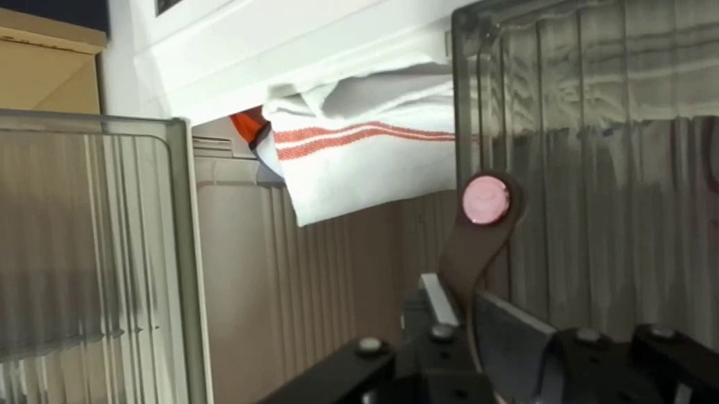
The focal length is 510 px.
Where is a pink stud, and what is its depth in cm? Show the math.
Location: (484, 199)
Opposite edges: (485, 175), (485, 225)
Size in pixels = 225 - 175 = 50 px
Actual size ~ 1.6 cm
Distance = focal length * actual size / size in pixels = 510 * 1.6 / 50 = 16.3 cm
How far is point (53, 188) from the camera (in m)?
0.266
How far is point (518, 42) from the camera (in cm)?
16.5
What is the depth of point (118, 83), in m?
0.926
